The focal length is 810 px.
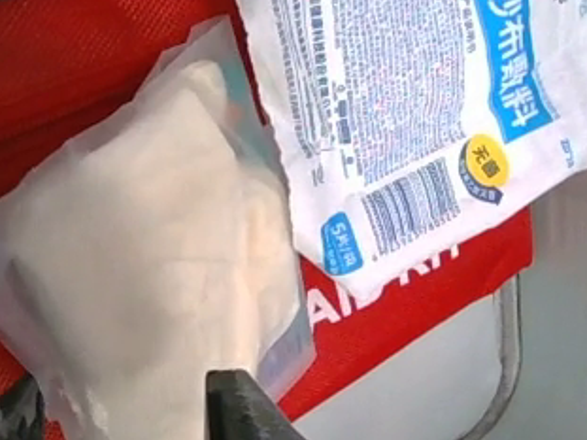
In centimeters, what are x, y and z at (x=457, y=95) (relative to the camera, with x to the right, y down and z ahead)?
(4.0, -3.1, 21.2)

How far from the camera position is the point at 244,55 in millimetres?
185

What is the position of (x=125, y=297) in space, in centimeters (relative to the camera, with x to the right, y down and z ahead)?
(-3.2, 1.5, 15.1)

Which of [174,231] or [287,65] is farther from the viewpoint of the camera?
[287,65]

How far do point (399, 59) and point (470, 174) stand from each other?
4.1cm

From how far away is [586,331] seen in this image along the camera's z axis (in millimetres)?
286

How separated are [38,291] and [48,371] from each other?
0.74 inches

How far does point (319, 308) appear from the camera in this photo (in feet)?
0.741

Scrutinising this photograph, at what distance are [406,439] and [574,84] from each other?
130 millimetres

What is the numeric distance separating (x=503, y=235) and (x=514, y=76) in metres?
0.063

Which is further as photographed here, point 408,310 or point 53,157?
point 408,310

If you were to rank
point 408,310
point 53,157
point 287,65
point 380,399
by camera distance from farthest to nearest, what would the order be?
point 380,399, point 408,310, point 287,65, point 53,157

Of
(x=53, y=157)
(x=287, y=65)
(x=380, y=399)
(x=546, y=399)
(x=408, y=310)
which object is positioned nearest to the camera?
(x=53, y=157)

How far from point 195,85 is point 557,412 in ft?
0.655

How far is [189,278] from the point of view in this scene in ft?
0.523

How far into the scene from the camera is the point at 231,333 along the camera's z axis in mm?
166

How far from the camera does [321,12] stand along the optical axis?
0.179 metres

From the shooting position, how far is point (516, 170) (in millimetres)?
230

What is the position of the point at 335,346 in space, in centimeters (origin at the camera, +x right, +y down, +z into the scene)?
(1.1, 3.6, 23.4)

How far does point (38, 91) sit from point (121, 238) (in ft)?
0.126

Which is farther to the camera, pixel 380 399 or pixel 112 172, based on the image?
pixel 380 399

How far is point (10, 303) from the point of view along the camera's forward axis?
0.498 ft

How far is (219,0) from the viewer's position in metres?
0.192
